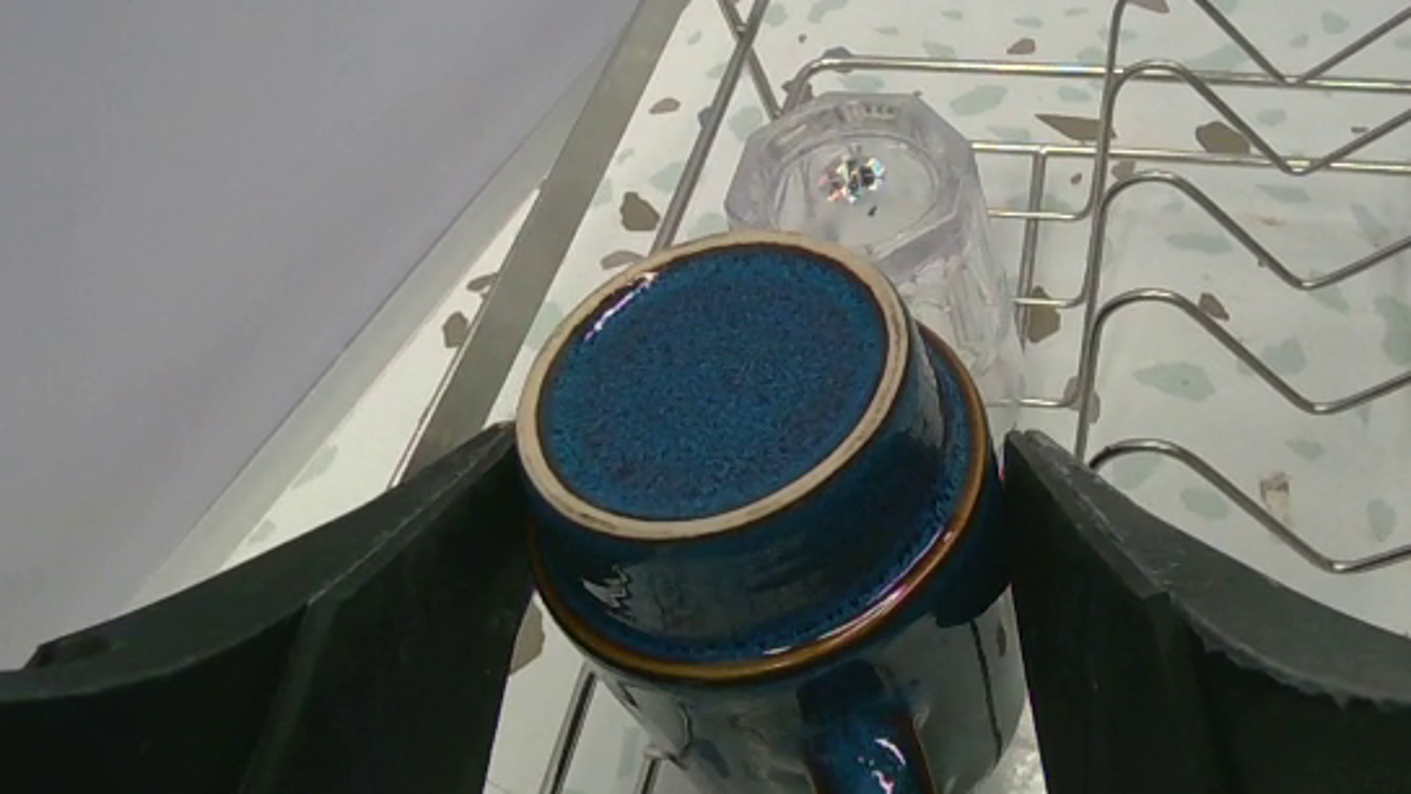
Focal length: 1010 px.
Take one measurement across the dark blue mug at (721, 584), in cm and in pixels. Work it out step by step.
Real span ≈ 5.3 cm
Opposite edges: (549, 606), (1002, 550)
Span in pixels = √((1002 - 549)² + (606 - 550)²) = 456 px
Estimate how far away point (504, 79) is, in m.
0.377
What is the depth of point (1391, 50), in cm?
33.7
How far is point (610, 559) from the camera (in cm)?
10.4
